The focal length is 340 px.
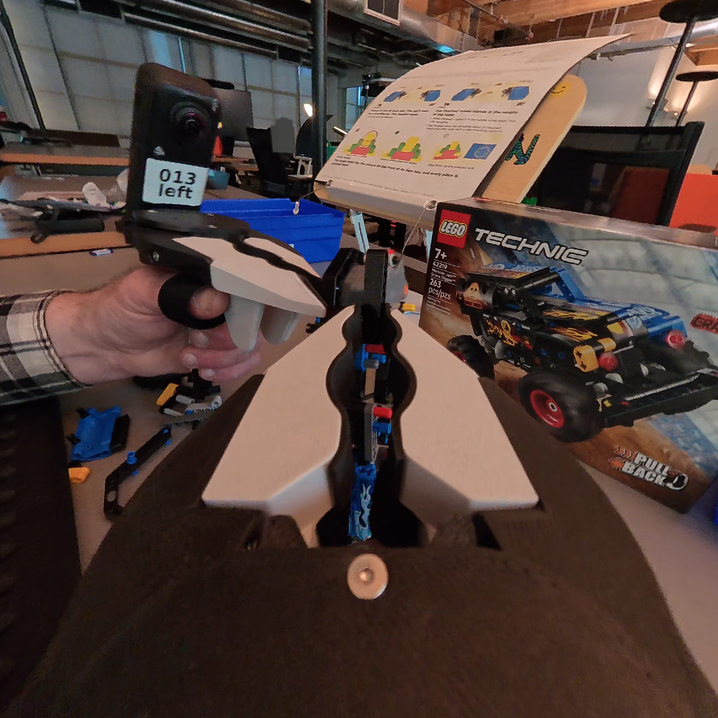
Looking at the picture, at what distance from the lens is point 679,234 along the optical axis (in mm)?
221

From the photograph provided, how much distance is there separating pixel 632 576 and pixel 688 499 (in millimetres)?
292

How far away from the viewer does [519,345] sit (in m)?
0.297

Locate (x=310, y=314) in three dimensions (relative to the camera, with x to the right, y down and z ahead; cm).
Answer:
(-2.4, -2.4, 17.0)

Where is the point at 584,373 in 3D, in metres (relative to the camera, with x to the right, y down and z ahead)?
(0.182, 0.010, 0.268)

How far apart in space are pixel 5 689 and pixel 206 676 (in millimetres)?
197

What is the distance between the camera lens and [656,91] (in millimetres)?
4382

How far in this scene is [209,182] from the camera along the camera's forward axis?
1.443 metres

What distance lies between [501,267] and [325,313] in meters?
0.188

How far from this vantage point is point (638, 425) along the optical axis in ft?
0.834

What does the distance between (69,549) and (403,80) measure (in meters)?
0.693

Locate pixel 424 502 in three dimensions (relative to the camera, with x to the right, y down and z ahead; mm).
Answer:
(14, 29, 72)

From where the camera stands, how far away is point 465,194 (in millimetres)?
365

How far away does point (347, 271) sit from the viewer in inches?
6.61

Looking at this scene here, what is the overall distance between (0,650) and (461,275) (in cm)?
36.2

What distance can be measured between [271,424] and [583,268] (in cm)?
25.9

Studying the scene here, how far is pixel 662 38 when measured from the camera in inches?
156.88

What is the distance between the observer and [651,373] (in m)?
0.236
